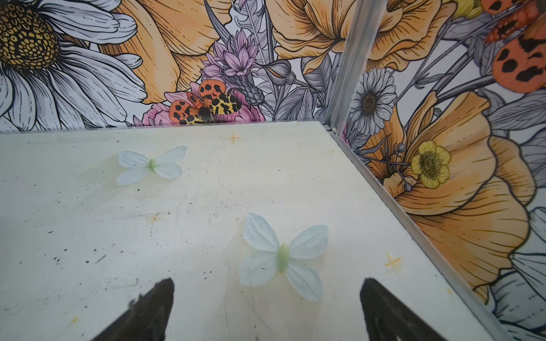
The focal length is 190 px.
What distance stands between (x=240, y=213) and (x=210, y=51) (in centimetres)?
29.0

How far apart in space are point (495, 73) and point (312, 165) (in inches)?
8.93

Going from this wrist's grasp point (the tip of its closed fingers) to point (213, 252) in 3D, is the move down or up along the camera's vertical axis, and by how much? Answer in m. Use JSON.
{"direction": "down", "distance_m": 0.027}

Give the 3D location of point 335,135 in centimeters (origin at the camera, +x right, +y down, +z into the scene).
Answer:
(14.2, -8.2, 40.4)

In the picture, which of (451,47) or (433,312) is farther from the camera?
(451,47)

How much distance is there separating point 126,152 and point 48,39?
195mm

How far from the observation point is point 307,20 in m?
0.35

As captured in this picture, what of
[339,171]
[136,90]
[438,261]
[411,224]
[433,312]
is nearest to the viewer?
[433,312]

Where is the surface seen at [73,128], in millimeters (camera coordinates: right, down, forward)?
(-390, -93, 381)

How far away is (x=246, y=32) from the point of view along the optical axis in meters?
0.34

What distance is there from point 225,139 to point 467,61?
351mm

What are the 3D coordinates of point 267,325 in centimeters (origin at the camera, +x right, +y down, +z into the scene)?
(-0.1, 12.2, 16.8)

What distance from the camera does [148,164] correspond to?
300 mm

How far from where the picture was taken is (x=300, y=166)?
1.062 ft

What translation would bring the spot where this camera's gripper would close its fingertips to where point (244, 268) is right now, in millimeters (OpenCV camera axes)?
(-24, 39, 106)

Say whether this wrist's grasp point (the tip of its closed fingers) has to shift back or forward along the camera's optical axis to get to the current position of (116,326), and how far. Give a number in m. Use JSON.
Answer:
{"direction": "back", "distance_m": 0.030}

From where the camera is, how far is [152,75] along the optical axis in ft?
1.17

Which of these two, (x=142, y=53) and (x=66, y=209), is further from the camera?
(x=142, y=53)

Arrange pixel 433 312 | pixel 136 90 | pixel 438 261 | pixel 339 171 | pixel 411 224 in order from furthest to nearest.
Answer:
pixel 136 90 > pixel 339 171 > pixel 411 224 > pixel 438 261 > pixel 433 312

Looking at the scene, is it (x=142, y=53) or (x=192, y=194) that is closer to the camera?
(x=192, y=194)

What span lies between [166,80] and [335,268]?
41.2 centimetres

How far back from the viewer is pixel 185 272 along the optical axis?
0.19 meters

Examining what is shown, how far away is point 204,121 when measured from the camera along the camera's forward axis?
1.419ft

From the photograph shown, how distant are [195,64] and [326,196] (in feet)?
1.07

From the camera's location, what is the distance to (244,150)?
342 millimetres

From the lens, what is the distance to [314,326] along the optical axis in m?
0.17

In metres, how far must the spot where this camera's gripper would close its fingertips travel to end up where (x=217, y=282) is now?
0.12
